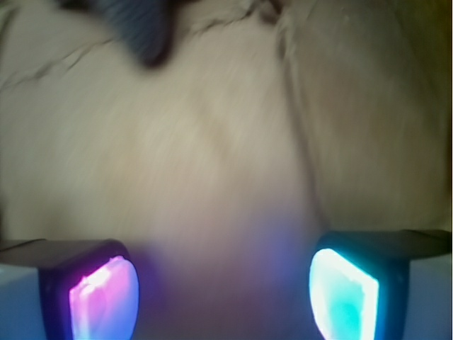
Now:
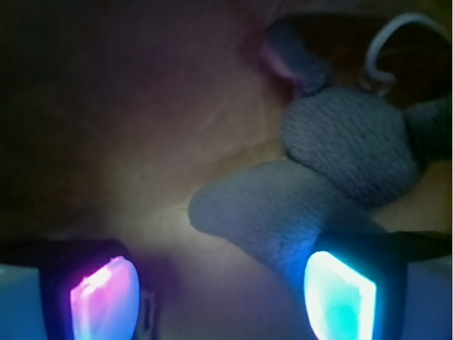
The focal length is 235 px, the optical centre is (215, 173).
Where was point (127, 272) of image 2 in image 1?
on the gripper
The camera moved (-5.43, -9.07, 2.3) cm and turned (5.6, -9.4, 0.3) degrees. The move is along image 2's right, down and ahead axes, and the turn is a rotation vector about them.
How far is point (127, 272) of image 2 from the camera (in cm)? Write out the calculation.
In image 1: it moves with the camera, so can't triangulate
Estimated depth ≈ 7.1 cm
